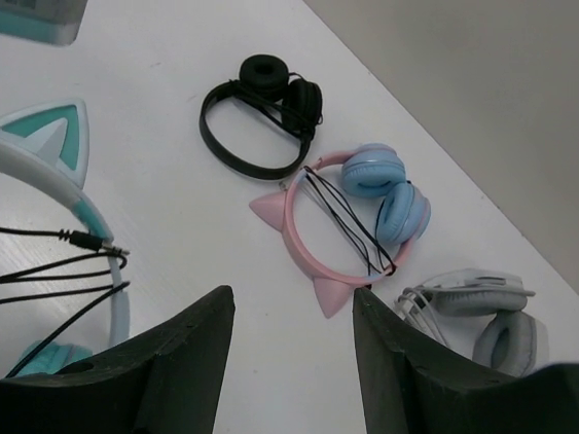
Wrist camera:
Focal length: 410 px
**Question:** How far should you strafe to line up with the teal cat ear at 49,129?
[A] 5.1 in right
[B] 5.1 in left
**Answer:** [B]

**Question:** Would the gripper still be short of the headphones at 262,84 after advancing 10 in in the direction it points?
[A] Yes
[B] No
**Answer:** [A]

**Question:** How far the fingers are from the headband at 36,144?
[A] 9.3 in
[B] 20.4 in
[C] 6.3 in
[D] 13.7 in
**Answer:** [C]

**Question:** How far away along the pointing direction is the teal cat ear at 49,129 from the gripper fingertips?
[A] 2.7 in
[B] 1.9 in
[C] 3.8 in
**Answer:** [C]

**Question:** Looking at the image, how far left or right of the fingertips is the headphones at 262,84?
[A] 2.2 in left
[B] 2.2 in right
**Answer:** [A]

